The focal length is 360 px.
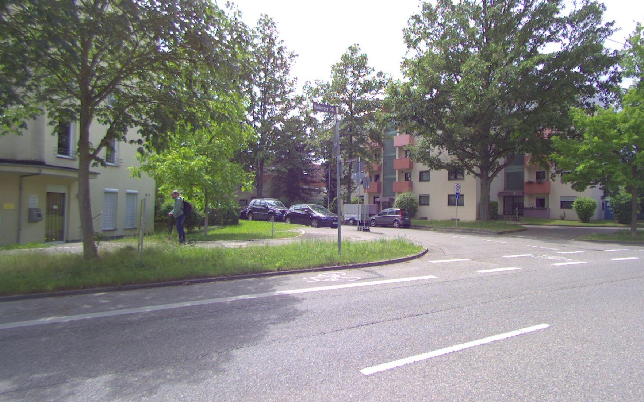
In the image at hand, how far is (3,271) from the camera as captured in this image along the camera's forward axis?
6684mm

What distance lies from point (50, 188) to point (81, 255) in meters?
11.0

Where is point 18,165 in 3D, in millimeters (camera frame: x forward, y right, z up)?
(13364, -11012, 1244)

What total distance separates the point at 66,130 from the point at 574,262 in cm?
2089

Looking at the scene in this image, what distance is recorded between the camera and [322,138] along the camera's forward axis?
107ft

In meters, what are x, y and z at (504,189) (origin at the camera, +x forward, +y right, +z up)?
(39.35, 20.27, 1.18)

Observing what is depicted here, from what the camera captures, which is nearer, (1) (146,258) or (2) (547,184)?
(1) (146,258)

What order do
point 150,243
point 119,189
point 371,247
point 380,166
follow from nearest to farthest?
point 150,243 < point 371,247 < point 119,189 < point 380,166

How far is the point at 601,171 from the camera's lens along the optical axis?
59.4 ft

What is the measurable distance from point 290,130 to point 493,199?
940 inches

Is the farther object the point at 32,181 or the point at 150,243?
the point at 32,181

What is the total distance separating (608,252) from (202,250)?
1343cm

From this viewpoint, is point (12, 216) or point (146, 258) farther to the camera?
point (12, 216)

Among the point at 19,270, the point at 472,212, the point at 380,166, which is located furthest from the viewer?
the point at 380,166

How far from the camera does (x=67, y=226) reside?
16.7 m

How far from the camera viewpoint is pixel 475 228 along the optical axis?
895 inches

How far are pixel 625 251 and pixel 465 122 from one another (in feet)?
62.1

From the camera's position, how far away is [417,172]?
139 ft

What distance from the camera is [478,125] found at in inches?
984

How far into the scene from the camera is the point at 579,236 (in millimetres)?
18526

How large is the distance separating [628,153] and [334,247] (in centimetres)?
1786

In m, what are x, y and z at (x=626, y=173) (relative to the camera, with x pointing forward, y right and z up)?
(20.17, 17.49, 1.51)

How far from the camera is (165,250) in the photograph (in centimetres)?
884
